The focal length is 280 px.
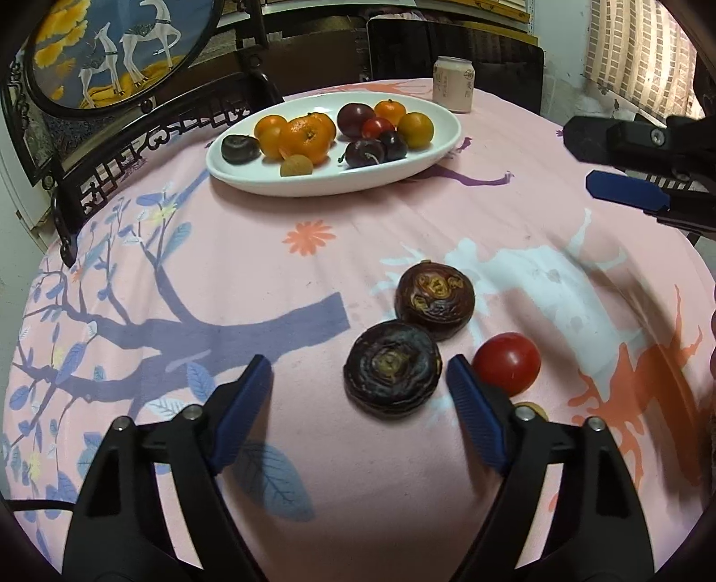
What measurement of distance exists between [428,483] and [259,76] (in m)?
0.49

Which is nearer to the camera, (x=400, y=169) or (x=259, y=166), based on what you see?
(x=400, y=169)

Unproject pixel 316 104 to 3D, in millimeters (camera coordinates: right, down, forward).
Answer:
(-57, -247, 318)

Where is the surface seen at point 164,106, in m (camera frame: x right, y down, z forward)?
(-0.269, -0.247, 0.251)

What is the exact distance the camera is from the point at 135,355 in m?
0.13

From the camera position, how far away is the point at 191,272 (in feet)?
0.54

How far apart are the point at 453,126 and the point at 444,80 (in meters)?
0.18

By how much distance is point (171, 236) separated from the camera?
192mm

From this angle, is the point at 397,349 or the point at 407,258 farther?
the point at 407,258

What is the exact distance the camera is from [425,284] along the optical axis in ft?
0.42

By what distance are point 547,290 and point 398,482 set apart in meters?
0.14

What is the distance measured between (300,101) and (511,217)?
308 millimetres

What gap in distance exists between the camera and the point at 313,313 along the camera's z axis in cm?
14.3

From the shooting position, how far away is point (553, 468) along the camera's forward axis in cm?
8.1

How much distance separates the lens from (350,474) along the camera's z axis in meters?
0.09

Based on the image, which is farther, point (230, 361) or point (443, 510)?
point (230, 361)

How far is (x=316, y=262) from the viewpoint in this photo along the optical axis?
0.540 ft

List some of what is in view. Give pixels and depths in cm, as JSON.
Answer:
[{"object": "red tomato", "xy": [506, 363], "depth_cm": 9.7}, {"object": "white plate", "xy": [339, 186], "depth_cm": 17.4}, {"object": "dark wrinkled round fruit", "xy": [393, 375], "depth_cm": 10.1}]
